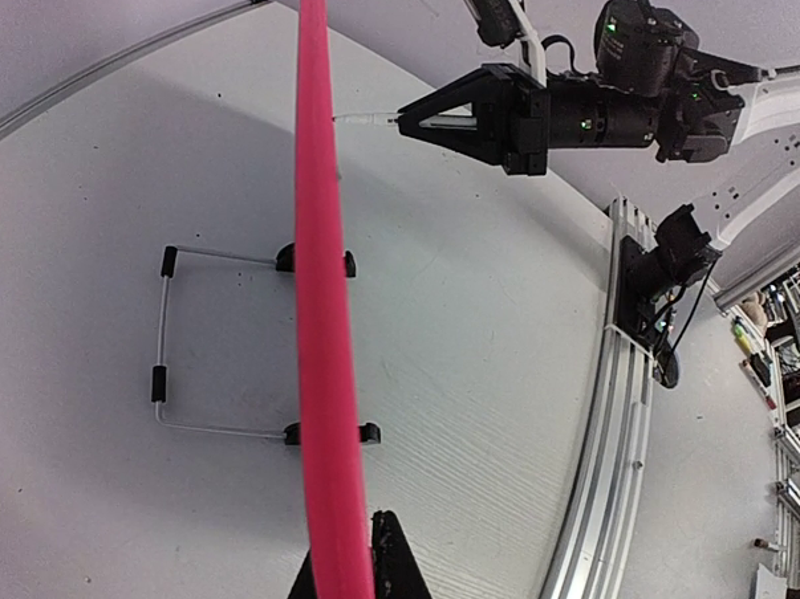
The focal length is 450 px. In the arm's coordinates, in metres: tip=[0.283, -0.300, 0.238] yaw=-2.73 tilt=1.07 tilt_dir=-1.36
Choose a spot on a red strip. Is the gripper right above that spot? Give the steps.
Red strip: pixel (341, 561)
Spot straight below the gripper: (249, 545)
Offset right in the image ≈ -0.018 m (measured parallel to the ground, though from here the point appears right of the landing spot)
Offset up in the image ≈ -0.008 m
Image right, in the arm's axes = (cos(yaw), sin(yaw)) = (cos(-2.73), sin(-2.73)) = (-0.916, -0.400)
Image up, in the arm's axes = (-sin(yaw), cos(yaw)) = (0.400, -0.916)
Move = offset right * image right + offset up * image up = -0.018 * (-0.916, -0.400) + (-0.008) * (0.400, -0.916) = (0.013, 0.015) m
Target = tip + move = (0.283, -0.300) + (0.013, 0.015) = (0.296, -0.285) m
Length of the move = sqrt(0.013^2 + 0.015^2) = 0.01985 m
Lined up (within 0.02 m)? 0.01985 < 0.02, so yes
